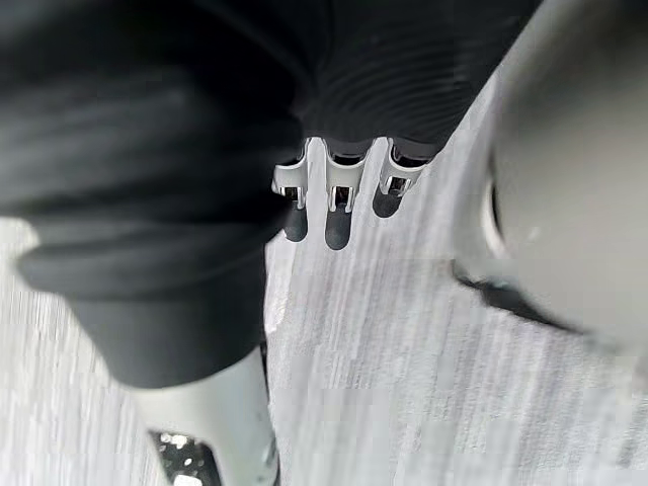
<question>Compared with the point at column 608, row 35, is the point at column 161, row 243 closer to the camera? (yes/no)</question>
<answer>Yes.</answer>
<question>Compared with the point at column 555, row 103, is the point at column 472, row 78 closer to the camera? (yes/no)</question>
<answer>Yes.</answer>
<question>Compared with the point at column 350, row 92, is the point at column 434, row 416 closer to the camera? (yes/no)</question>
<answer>No.</answer>
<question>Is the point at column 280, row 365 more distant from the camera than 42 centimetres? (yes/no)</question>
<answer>Yes.</answer>
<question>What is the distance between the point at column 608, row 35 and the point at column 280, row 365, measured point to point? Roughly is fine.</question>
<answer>72 centimetres.</answer>
